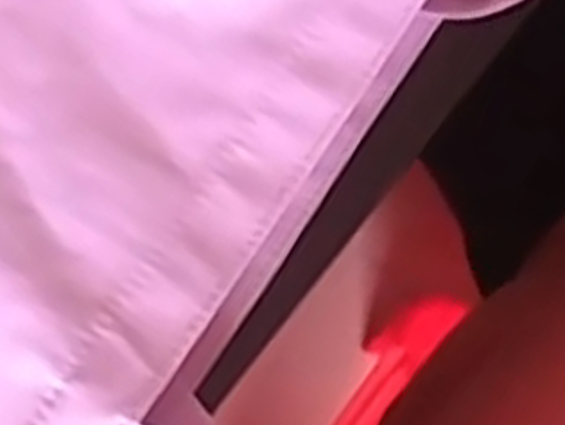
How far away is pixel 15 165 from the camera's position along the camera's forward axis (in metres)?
0.257

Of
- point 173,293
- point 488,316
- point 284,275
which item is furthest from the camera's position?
point 488,316

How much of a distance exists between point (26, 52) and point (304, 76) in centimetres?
5.9

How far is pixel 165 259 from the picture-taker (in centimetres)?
25.6

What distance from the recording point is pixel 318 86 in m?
0.267

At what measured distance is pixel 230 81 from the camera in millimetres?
268

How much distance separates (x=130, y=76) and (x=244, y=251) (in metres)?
0.045

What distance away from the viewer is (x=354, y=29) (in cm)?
26.8

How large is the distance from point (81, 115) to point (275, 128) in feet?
0.134

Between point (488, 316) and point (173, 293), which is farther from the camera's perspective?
point (488, 316)

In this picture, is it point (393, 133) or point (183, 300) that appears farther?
point (393, 133)

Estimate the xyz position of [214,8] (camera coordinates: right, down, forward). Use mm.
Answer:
(-15, -44, 270)

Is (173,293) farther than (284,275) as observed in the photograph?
No

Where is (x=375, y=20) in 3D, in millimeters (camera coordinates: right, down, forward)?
(19, -40, 268)

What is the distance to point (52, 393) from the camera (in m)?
0.243

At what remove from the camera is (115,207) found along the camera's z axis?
10.17 inches

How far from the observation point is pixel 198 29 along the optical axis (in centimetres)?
26.9

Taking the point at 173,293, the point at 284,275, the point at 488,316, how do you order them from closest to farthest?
the point at 173,293 → the point at 284,275 → the point at 488,316

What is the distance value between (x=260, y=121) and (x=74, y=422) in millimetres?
74

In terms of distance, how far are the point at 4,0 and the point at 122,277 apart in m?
0.065

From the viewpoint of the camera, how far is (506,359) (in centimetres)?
41.4

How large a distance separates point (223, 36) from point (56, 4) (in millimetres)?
36

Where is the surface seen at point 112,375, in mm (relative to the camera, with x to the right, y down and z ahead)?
(-33, 32, 245)
